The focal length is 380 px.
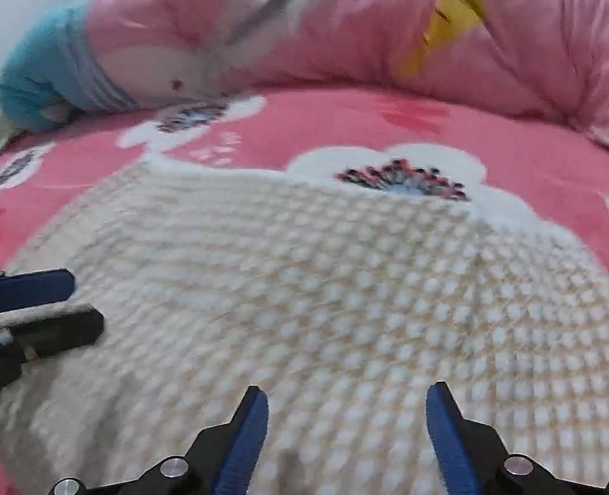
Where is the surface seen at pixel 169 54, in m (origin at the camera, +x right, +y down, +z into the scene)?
(-0.245, -0.351, 0.582)

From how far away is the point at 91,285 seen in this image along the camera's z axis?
234mm

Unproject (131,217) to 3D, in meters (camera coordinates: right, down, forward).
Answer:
(-0.140, -0.028, 0.282)

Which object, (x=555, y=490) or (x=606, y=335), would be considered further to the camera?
(x=606, y=335)

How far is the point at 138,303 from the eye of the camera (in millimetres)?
214

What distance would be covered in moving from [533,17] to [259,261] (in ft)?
1.640

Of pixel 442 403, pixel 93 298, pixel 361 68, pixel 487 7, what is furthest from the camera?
pixel 361 68

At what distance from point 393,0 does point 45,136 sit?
0.793 meters

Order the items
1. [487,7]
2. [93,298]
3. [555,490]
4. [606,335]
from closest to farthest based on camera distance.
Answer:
[555,490] < [606,335] < [93,298] < [487,7]

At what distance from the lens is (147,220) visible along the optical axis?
0.894ft

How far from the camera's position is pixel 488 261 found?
0.196 metres

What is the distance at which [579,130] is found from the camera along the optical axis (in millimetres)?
437

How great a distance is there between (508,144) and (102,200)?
1.491ft

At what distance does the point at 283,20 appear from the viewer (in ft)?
1.696

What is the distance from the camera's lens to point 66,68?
1.922 feet

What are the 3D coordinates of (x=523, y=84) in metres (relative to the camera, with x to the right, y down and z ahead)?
(0.307, -0.252, 0.445)

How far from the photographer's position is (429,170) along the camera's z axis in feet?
1.194

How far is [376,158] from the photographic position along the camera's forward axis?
0.388 meters

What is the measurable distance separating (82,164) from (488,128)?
59.5 centimetres

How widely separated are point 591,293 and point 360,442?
15.9 cm

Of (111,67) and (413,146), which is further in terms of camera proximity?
(111,67)

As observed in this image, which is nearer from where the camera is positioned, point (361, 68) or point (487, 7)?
point (487, 7)

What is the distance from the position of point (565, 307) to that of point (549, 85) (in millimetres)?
430
